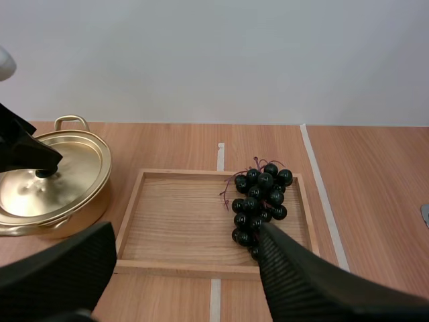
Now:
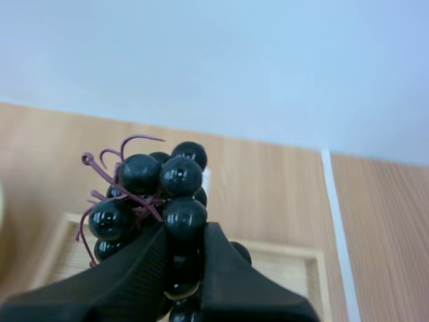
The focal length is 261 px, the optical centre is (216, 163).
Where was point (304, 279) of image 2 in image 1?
[292, 192]
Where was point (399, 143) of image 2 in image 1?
[350, 111]
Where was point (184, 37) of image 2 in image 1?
[199, 61]
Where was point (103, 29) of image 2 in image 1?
[154, 63]
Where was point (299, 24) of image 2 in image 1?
[262, 43]
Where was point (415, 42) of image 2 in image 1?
[329, 43]
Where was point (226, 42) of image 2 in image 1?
[224, 60]
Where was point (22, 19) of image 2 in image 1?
[110, 65]
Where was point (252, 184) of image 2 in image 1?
[253, 148]
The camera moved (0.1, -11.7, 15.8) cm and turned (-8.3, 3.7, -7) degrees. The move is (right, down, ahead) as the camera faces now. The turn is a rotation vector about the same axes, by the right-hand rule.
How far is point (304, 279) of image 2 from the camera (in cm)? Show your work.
In image 1: (292, 192)
Lens distortion: small
Without the rotation = (292, 192) rotated by (8.3, -3.7, 7) degrees = (272, 162)
Parallax in y = 162 - 279 = -117 px
Pixels from centre = 162 - 163 = -1 px
Depth = (focal length * move down - pixels from centre * move ahead) / parallax = (261 * (-11.7) - (-1) * 15.8) / (-117) = (-3053.7 - (-15.8)) / (-117) = -3037.9 / (-117) = 26.0 cm
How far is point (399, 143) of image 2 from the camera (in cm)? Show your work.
In image 1: (350, 111)
Lens distortion: small
Without the rotation = (350, 111) rotated by (8.3, -3.7, 7) degrees = (341, 89)
Parallax in x = 341 - 399 = -58 px
Pixels from centre = 341 - 216 = 125 px
Depth = (focal length * move right - pixels from centre * move ahead) / parallax = (261 * 0.1 - 125 * 15.8) / (-58) = (26.1 - 1975) / (-58) = -1948.9 / (-58) = 33.6 cm
